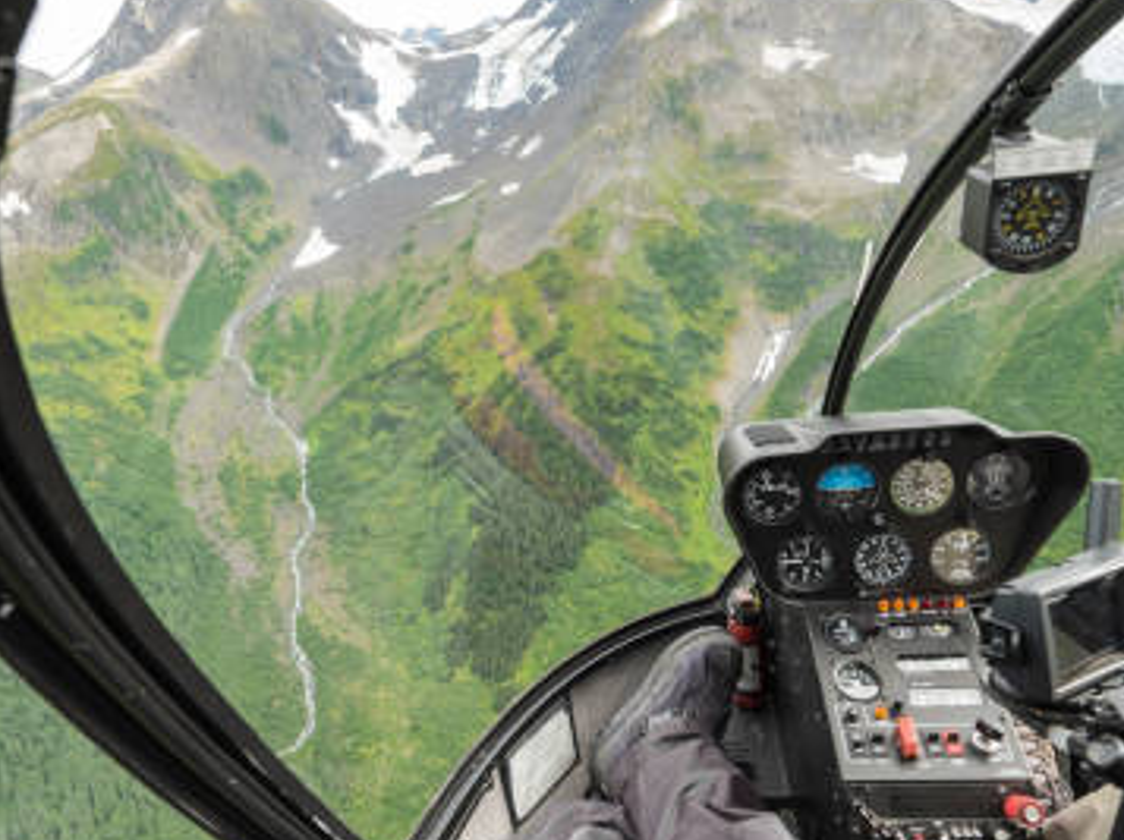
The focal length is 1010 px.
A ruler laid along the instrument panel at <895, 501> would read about 39.7 centimetres.
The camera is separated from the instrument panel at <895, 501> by 113.8 centimetres.
